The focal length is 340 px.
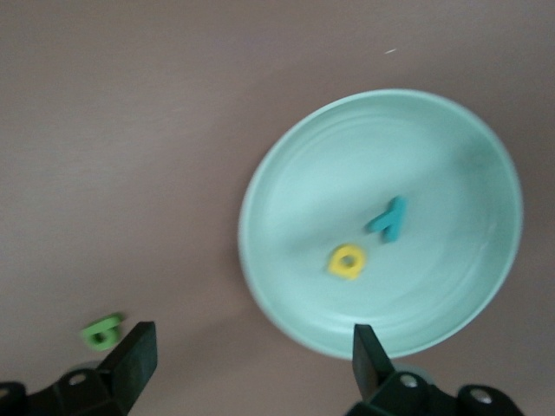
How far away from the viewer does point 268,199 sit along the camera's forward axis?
0.791 feet

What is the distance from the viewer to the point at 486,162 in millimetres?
233

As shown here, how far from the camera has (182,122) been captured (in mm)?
242

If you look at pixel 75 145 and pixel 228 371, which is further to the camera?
pixel 228 371

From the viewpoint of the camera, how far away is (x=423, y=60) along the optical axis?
235 millimetres

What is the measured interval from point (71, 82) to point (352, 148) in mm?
204

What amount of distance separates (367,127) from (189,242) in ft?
0.52

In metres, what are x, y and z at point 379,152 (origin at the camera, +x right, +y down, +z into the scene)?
(0.072, -0.041, 0.242)

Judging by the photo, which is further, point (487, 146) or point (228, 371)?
point (228, 371)

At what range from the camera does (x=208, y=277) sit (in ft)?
0.89

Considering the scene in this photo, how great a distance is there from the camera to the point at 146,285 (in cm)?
27.1

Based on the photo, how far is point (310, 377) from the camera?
294 mm

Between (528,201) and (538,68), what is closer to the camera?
(538,68)

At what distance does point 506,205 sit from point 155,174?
10.10 inches

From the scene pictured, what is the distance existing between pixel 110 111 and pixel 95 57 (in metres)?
0.04

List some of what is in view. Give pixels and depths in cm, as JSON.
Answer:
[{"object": "green plate", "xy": [286, 217], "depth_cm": 25.1}]

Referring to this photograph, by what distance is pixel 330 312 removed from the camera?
27.0cm

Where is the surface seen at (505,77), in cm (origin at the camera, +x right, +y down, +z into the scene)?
(16.1, -9.5, 23.8)
